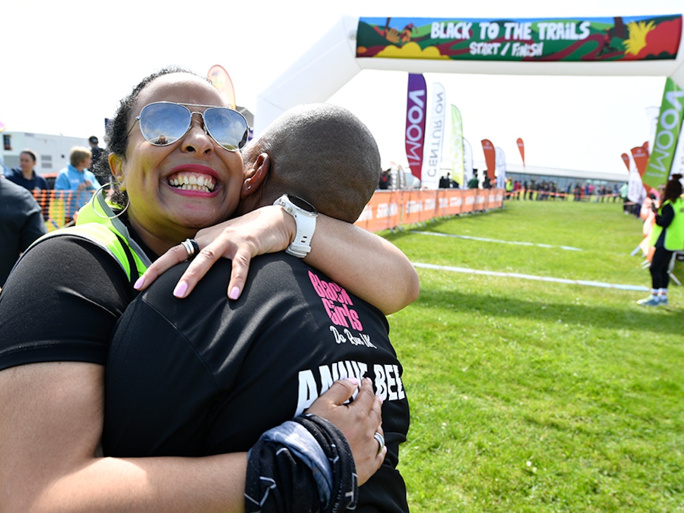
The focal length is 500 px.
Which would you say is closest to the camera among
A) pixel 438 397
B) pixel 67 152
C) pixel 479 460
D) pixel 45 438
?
pixel 45 438

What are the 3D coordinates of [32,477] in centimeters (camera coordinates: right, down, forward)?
(-51, 37, 80)

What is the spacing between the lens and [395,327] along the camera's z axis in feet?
21.2

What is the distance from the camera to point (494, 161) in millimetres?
30432

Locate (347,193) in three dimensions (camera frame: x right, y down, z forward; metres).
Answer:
(0.01, -0.18, 1.39)

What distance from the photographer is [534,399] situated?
187 inches

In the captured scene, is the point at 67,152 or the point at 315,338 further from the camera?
the point at 67,152

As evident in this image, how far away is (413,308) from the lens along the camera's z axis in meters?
7.41

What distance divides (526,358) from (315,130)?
5173 mm

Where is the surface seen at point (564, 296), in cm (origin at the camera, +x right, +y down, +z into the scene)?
(394, 71, 900)

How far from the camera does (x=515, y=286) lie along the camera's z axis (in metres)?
9.47

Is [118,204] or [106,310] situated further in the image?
[118,204]

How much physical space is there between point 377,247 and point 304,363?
1.91 ft

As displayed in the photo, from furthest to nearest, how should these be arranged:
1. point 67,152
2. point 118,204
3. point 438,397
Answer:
point 67,152, point 438,397, point 118,204

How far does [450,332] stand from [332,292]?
17.8ft

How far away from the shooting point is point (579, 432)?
13.8ft

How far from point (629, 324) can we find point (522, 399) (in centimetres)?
388

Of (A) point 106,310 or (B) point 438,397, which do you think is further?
(B) point 438,397

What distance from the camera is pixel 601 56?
823 cm

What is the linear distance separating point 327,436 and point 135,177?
889 millimetres

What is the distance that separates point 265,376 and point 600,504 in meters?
3.34

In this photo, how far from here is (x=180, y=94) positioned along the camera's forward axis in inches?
54.2

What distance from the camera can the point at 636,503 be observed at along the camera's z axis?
3381mm
